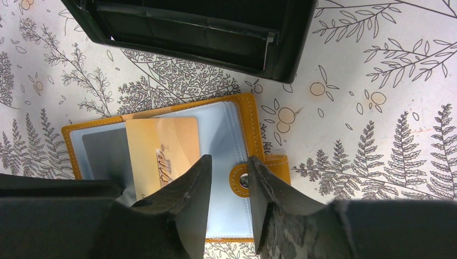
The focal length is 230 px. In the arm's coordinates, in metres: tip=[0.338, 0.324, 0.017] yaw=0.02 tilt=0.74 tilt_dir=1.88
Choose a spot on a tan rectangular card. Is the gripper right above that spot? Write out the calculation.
Tan rectangular card: at (164, 147)
Going straight down, the gripper lands at: (231, 158)
Offset right in the image ≈ -0.047 m
Offset up in the image ≈ 0.007 m
Image right, in the arm's axes = (cos(yaw), sin(yaw)) = (cos(0.02), sin(0.02)) = (1.000, 0.020)
Image up, in the arm's axes = (-sin(yaw), cos(yaw)) = (-0.020, 1.000)
Move = offset right × image right + offset up × image up = -0.047 × (1.000, 0.020) + 0.007 × (-0.020, 1.000) = (-0.047, 0.006) m
New position = tip + move = (0.338, 0.324) + (-0.047, 0.006) = (0.291, 0.330) m
Length of the move = √((-0.047)² + 0.006²) = 0.047 m
Lined up (within 0.02 m)? 0.047 ≥ 0.02, so no
